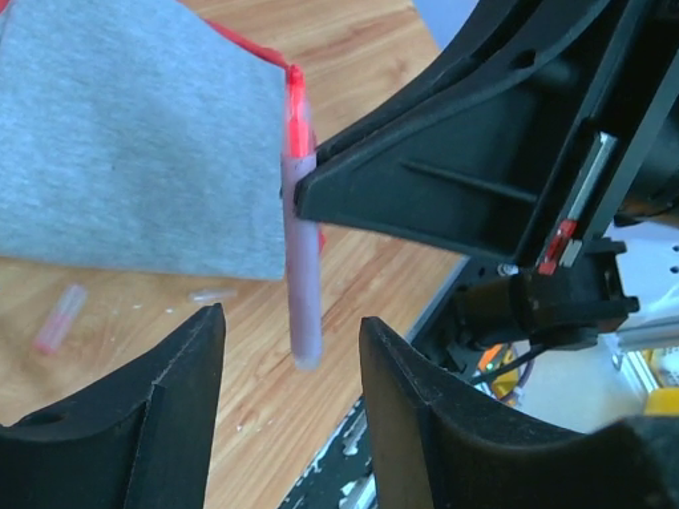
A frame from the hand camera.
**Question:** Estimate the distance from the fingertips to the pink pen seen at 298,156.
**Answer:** Approximately 4.8 centimetres.

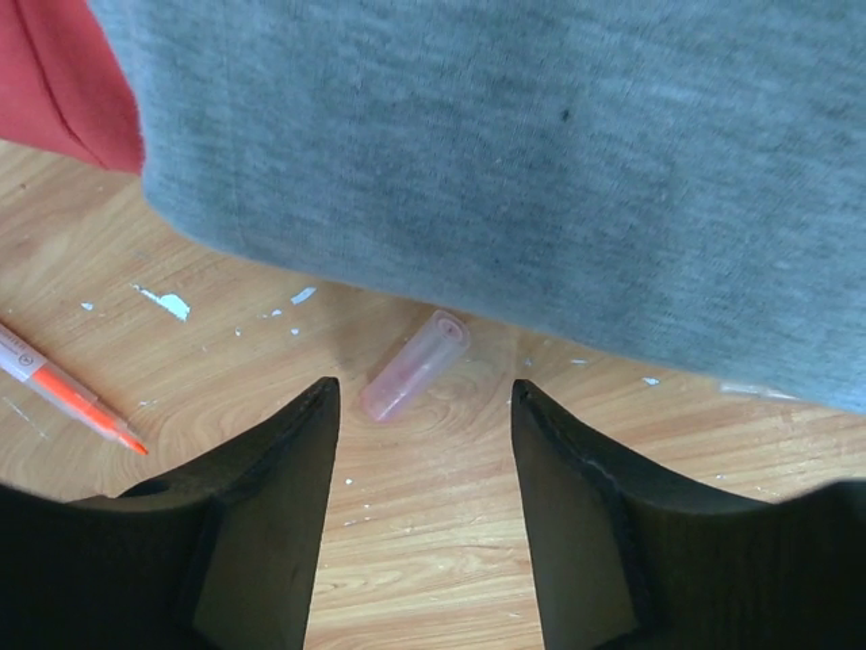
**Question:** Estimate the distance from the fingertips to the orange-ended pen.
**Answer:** Approximately 12.5 centimetres.

